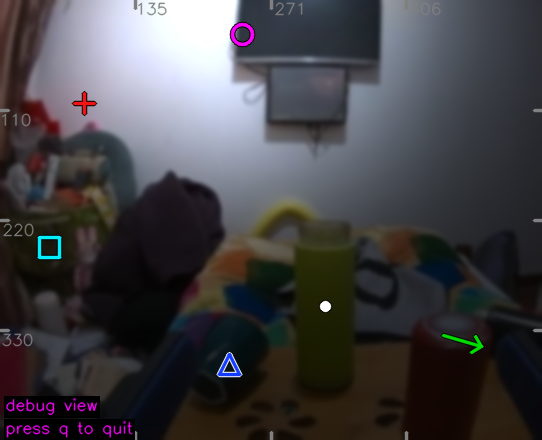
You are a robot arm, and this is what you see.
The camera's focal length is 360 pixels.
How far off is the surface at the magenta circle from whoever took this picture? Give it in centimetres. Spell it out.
One hundred sixty-nine centimetres

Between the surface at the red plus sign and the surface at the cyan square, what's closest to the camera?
The surface at the cyan square

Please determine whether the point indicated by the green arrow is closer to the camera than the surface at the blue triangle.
Yes

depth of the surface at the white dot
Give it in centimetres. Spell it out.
Thirty-five centimetres

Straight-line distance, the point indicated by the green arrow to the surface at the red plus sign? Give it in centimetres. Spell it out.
Two hundred twenty-three centimetres

